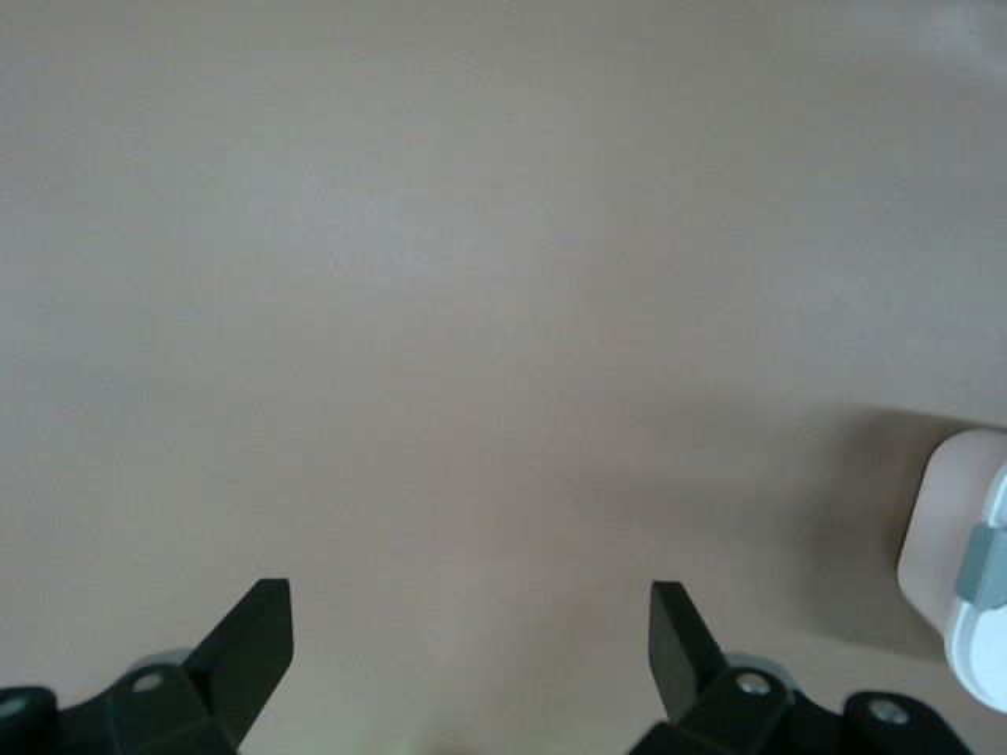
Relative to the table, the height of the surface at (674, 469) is 0.0 cm.
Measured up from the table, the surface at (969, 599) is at 15.6 cm.
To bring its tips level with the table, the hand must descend 49.5 cm.
